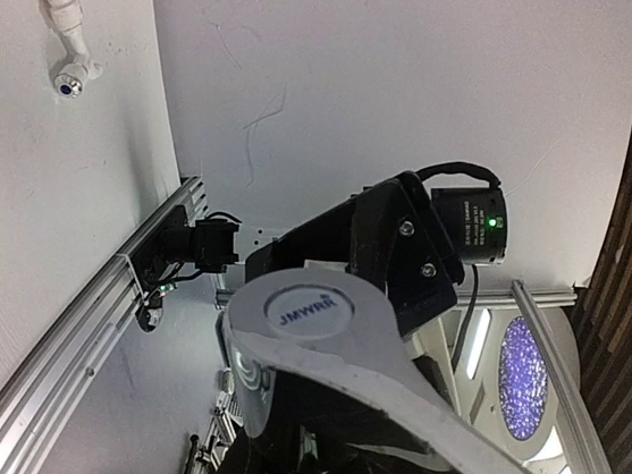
Question: the camera and the spot at pixel (x=402, y=289) more than 0.4 m apart?
Answer: nope

Question: Between the spot at pixel (x=603, y=167) and the spot at pixel (x=5, y=415), which is at greater depth?
Answer: the spot at pixel (x=603, y=167)

Question: Does the spot at pixel (x=117, y=343) lie beyond 0.3 m of the camera?
Answer: yep

Question: Depth of the spot at pixel (x=289, y=182) from the viewer?
Answer: 0.772 m

